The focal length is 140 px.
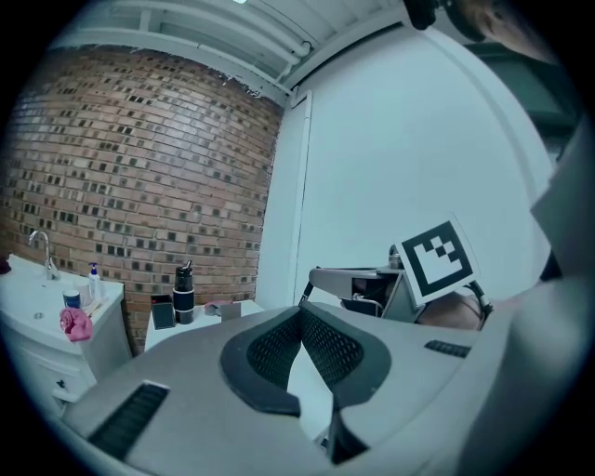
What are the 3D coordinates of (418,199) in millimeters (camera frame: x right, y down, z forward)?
(366, -114, 344)

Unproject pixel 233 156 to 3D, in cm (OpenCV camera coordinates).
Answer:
(-45.0, -55.5, 84.3)

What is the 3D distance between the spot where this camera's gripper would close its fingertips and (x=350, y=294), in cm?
6.3

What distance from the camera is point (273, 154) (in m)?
1.06

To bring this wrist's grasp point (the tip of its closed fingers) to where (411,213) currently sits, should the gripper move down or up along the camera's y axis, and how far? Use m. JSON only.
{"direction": "up", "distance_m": 0.125}

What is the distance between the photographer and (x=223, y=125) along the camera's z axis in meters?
0.76

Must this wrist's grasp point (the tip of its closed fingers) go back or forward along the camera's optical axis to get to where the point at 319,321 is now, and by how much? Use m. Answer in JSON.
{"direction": "back", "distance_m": 0.030}

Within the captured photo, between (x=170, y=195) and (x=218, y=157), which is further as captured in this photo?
(x=218, y=157)

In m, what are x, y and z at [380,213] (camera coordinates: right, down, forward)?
(0.278, -0.080, 0.435)

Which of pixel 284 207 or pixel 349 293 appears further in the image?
pixel 284 207

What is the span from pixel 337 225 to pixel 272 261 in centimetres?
47.8

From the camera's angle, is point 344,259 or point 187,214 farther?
point 187,214

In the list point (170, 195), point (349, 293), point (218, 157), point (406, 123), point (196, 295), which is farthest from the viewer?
point (218, 157)

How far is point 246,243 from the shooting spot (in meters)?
0.94

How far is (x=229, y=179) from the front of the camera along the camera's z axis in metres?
0.84

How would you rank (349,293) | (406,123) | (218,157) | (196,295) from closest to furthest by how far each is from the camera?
(349,293) → (406,123) → (196,295) → (218,157)

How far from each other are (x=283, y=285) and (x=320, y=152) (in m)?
0.76

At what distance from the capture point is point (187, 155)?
0.64 metres

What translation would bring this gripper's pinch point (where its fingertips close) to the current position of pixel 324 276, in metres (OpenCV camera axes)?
(0.026, -0.002, 0.066)

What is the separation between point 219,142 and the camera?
2.514ft

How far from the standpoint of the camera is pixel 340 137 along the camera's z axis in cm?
60.2

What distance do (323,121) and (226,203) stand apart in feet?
2.62

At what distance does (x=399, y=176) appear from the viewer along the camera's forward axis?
1.292 feet

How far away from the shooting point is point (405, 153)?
375mm

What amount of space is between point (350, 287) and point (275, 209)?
0.84m

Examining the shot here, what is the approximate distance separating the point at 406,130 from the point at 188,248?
3.867 ft

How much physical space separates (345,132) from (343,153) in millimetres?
133
